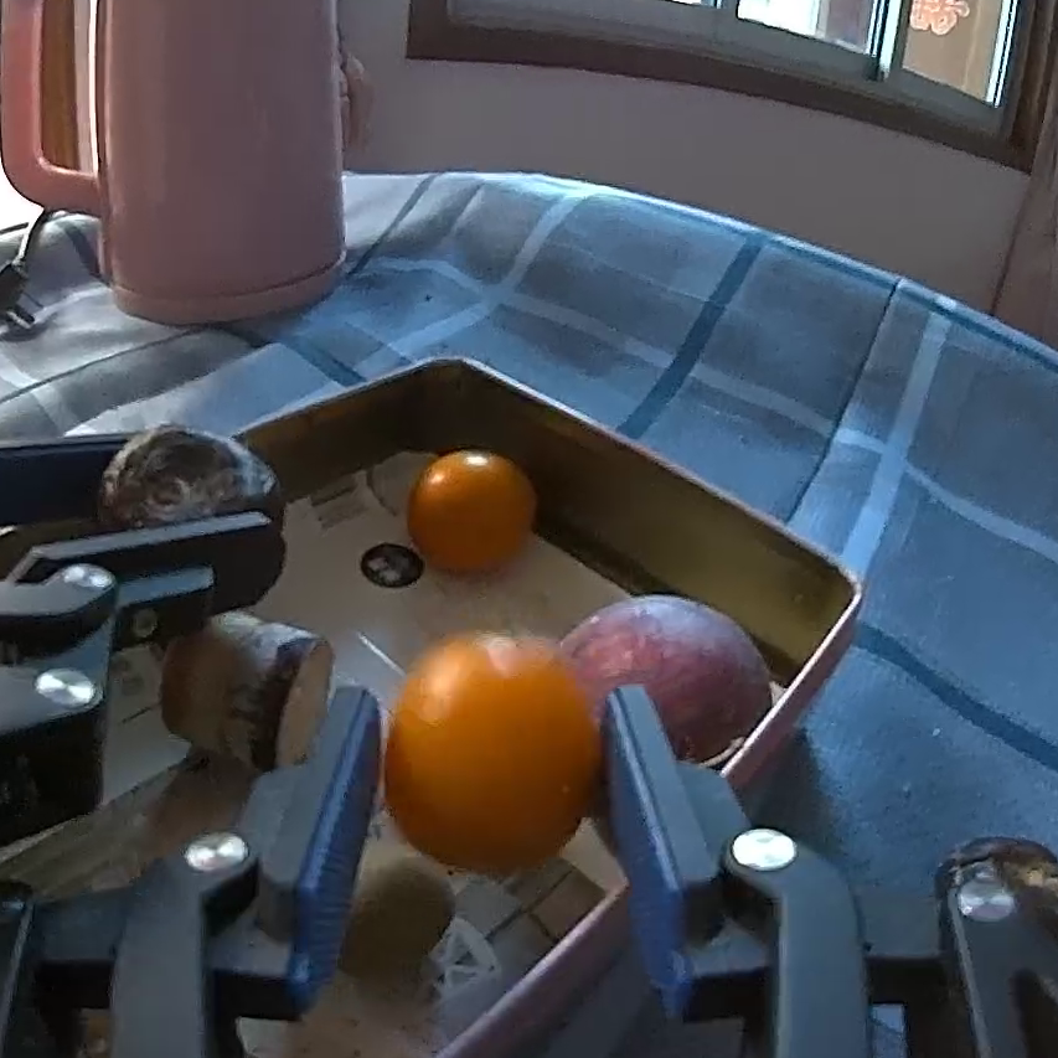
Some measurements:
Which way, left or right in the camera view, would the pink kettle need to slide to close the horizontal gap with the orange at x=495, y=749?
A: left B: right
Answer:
B
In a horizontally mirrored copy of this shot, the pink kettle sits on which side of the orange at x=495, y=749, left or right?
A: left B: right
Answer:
B
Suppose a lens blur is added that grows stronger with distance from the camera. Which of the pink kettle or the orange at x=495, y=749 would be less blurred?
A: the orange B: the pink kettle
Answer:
A
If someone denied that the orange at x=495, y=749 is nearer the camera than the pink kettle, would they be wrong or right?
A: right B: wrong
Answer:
B
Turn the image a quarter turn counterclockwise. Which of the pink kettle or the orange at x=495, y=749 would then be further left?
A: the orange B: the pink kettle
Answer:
B
